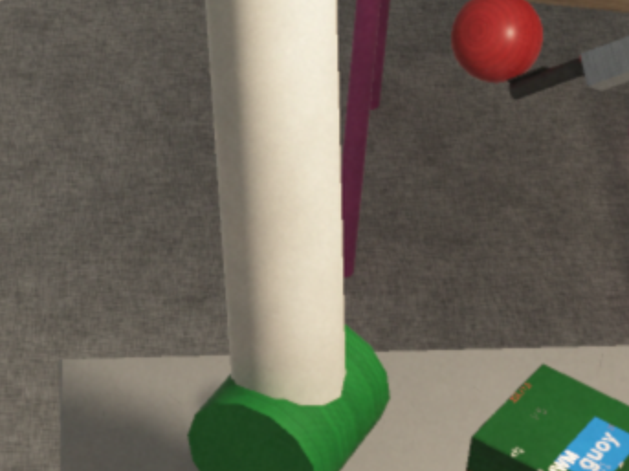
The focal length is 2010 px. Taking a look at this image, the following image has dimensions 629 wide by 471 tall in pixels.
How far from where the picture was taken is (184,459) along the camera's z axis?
1245 millimetres

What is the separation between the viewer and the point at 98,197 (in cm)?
265.0

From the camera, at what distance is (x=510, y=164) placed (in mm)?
2767

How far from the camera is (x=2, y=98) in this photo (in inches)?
110.85

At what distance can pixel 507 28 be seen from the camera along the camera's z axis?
1304 millimetres
